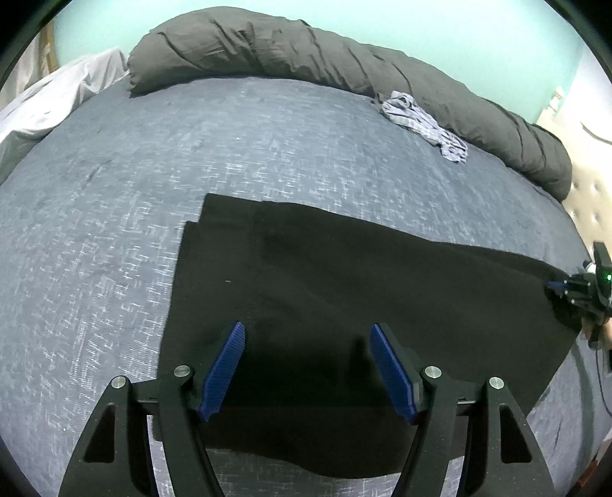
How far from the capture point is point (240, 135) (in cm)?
30.7

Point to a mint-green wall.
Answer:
(459, 23)

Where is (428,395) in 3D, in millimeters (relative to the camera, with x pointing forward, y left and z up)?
(62, -41, -46)

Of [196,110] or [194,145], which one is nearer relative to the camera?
[194,145]

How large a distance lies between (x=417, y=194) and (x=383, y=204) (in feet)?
0.268

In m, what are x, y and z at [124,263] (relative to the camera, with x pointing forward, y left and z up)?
(0.165, 0.164, -0.004)

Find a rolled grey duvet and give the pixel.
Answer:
(306, 50)

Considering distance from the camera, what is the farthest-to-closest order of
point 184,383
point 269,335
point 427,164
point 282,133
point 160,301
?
point 427,164, point 282,133, point 160,301, point 269,335, point 184,383

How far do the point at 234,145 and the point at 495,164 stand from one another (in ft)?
2.584

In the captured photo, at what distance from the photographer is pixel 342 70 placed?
1.521 feet

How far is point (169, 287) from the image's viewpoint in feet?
0.545

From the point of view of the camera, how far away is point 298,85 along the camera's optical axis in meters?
0.469

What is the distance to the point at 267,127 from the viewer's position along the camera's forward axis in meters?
0.329

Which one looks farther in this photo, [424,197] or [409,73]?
[409,73]

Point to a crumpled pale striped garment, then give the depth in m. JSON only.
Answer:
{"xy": [425, 124], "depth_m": 0.475}

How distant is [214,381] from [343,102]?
1.915 feet

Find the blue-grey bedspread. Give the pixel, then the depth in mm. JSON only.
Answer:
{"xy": [152, 161], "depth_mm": 246}

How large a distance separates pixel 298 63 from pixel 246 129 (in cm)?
32.5

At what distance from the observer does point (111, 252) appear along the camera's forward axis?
6.57 inches

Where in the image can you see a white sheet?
(57, 99)

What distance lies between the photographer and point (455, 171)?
40.9cm

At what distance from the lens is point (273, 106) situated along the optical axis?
1.256 feet
